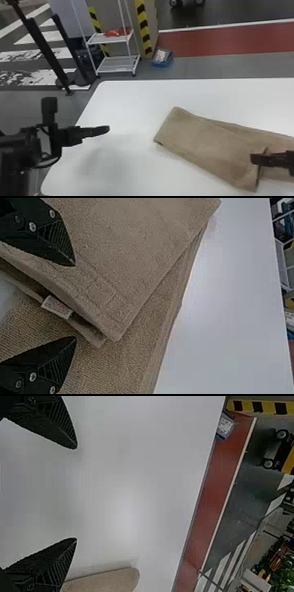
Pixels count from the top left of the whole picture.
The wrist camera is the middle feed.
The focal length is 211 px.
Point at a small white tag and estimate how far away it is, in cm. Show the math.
Pixel: (57, 306)
Edge pixels: (44, 300), (69, 317)
Span in the image = sqrt((69 - 44)^2 + (317 - 300)^2) = 30 px
Actual span ≈ 2.8 cm
Distance from the camera = focal length * actual span / span in the image = 211 * 2.8 / 30 = 19.7 cm
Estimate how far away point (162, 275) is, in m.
0.28
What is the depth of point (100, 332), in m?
0.22
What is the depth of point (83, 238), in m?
0.24
